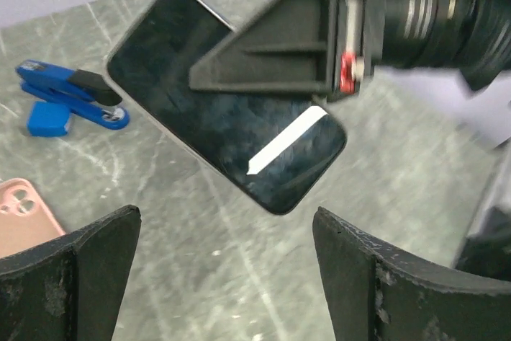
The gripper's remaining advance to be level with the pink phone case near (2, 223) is 8 cm.
